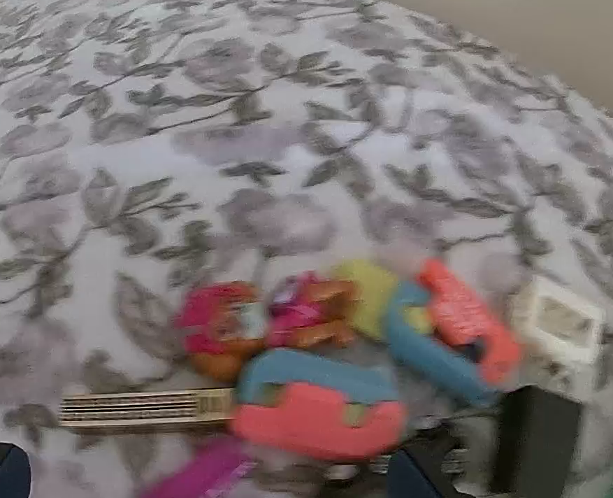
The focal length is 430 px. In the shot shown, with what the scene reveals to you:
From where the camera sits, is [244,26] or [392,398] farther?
[244,26]

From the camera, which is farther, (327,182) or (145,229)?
(327,182)

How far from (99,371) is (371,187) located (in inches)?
7.49

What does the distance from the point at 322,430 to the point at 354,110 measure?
22.3cm

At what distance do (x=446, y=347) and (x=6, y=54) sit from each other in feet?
1.68

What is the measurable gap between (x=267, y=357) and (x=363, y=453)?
5.8 centimetres

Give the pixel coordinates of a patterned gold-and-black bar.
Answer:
[143,410]

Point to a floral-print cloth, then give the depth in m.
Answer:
(81, 139), 0.282 m

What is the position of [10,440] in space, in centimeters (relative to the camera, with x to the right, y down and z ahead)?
(-15.0, 9.6, 16.5)

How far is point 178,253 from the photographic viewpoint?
0.23 m

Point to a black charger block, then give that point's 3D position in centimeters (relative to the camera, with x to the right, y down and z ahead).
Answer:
(532, 445), at (11.0, 8.1, 16.3)

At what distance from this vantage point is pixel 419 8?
420 millimetres

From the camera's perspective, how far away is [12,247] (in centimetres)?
22.7

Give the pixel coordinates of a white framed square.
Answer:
[557,324]

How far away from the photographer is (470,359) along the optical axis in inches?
7.63

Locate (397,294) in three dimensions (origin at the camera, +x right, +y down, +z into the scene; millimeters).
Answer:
(45, 21, 208)

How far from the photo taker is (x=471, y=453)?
0.609 feet

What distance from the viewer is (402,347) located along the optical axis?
198 mm

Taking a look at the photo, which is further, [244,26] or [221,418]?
[244,26]

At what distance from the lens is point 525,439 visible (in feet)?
0.54

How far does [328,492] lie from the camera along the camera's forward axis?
0.493ft
